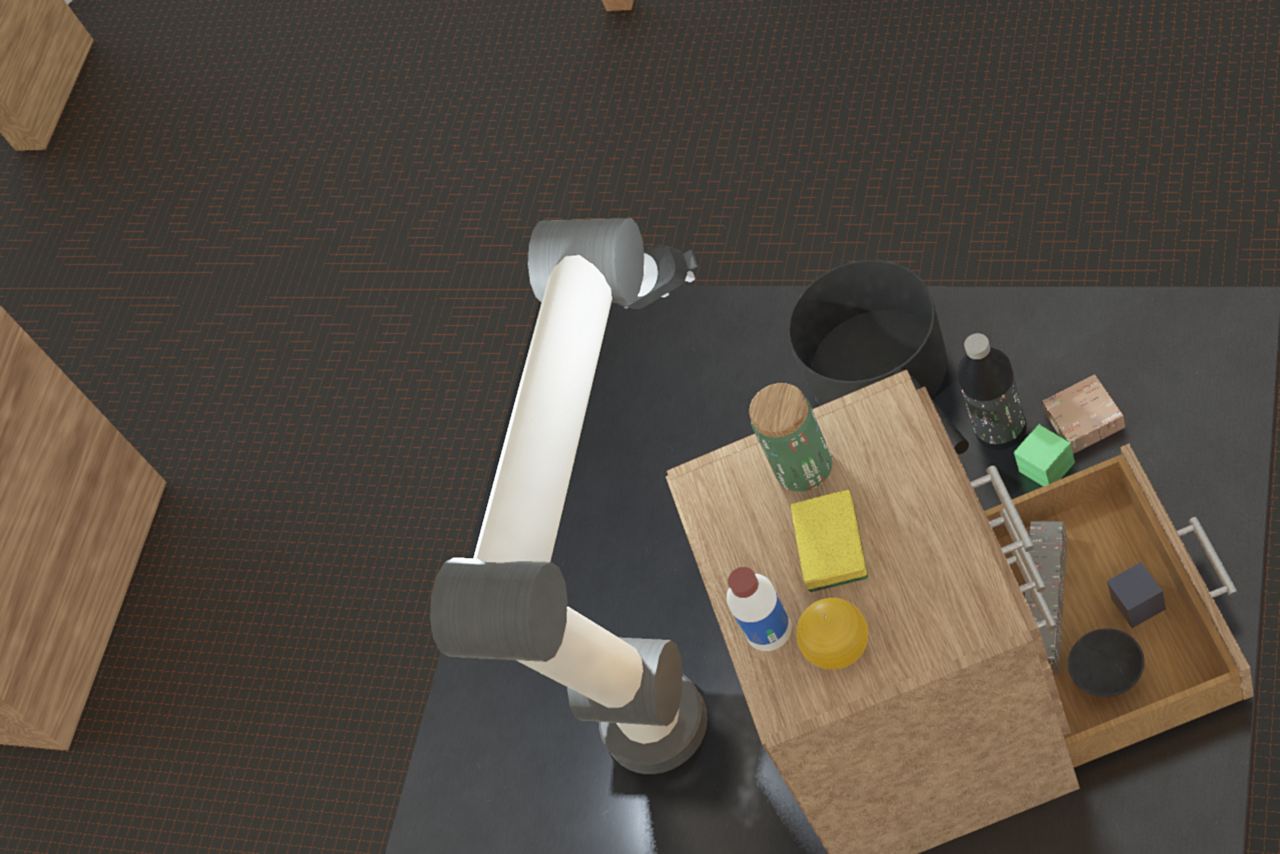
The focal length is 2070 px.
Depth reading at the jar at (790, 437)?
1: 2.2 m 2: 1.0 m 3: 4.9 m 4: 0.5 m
1
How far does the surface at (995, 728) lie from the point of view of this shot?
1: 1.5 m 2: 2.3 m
2
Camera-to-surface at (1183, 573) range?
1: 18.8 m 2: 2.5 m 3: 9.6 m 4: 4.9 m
2
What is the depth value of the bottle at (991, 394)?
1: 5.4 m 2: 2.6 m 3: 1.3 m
2
